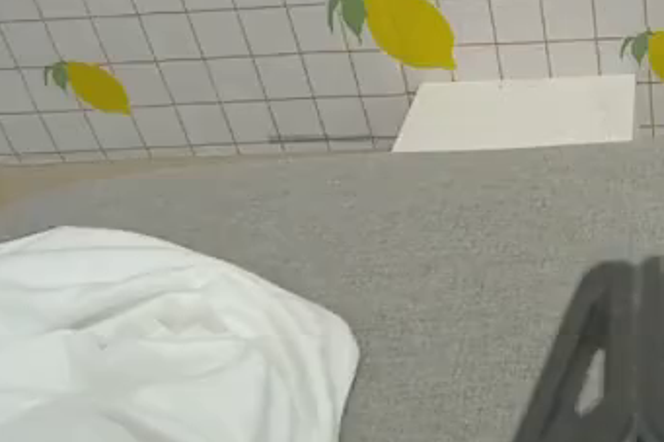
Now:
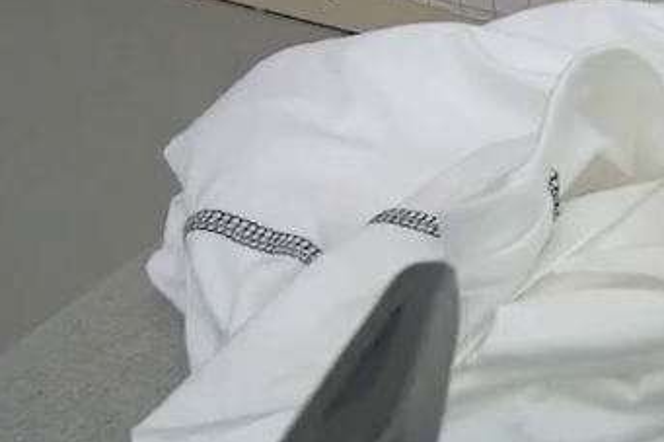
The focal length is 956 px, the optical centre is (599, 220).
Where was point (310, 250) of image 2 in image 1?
out of view
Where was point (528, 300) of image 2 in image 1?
out of view
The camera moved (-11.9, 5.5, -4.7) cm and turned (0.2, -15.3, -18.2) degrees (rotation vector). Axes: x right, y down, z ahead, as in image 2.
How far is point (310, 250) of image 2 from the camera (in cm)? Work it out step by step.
Match in image 1: out of view, so can't triangulate
Depth ≈ 29.6 cm
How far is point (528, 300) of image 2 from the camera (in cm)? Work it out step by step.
Match in image 1: out of view, so can't triangulate
Depth ≈ 24.5 cm
